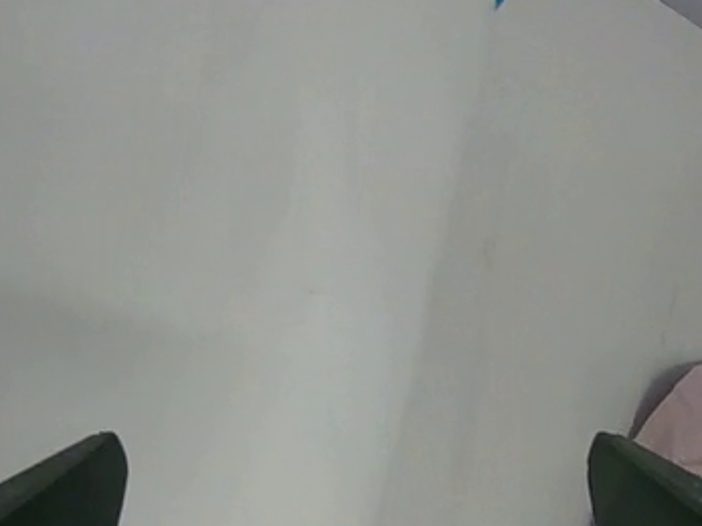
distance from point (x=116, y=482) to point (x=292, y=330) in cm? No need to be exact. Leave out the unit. 34
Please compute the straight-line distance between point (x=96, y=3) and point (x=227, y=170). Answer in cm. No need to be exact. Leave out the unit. 11
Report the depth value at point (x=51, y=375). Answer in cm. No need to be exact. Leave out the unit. 41
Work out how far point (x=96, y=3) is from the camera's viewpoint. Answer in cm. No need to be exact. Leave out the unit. 44
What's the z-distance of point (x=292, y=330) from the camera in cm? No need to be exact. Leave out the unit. 49
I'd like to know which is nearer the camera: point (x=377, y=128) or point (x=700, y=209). point (x=377, y=128)
